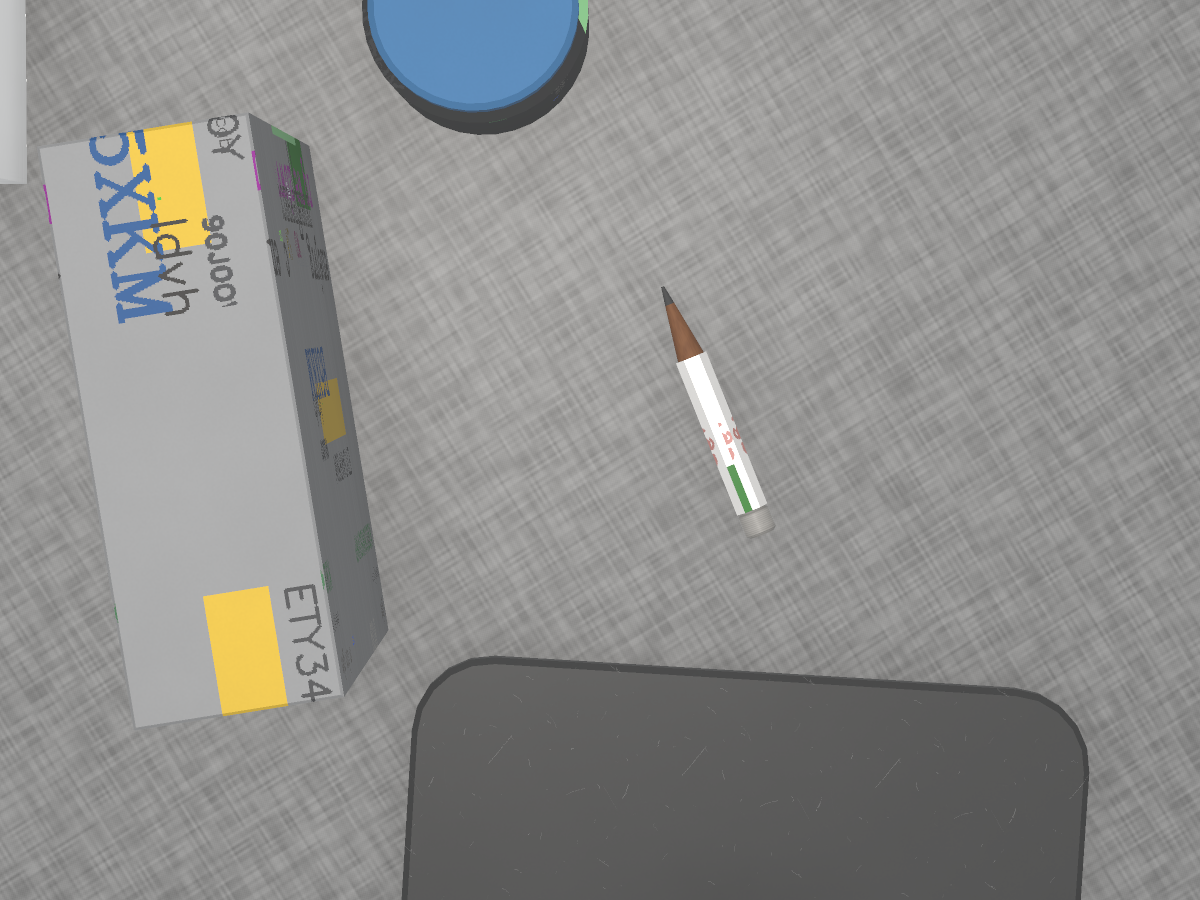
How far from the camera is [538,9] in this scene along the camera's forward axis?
1.119 m

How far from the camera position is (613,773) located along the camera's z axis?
1225 millimetres

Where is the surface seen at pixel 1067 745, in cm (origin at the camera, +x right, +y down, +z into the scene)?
(15.1, 9.6, 122.4)

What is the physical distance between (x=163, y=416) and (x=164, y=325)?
24mm

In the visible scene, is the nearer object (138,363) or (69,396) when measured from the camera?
(138,363)

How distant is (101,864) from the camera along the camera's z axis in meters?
1.236

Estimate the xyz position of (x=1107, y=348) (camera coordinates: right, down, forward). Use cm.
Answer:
(16.5, -3.3, 122.9)

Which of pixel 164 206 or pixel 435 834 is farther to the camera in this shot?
pixel 435 834

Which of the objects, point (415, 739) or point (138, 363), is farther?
point (415, 739)

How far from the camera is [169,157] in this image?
1.015 metres

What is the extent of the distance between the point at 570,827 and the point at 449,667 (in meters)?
0.065

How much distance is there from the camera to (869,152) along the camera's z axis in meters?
1.227

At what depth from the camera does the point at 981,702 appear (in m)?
1.224

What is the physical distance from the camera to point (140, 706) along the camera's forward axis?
1.020m

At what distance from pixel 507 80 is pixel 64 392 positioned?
20.4cm

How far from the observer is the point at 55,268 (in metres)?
1.229
